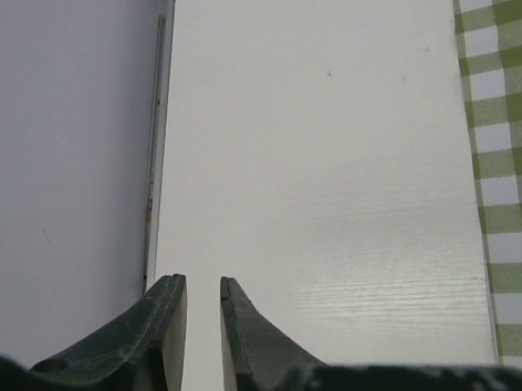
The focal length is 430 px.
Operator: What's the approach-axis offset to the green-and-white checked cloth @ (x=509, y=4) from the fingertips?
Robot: 32.2 centimeters.
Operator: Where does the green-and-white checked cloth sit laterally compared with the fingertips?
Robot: 26.3 centimeters right.
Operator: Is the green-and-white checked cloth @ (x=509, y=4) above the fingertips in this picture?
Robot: Yes.
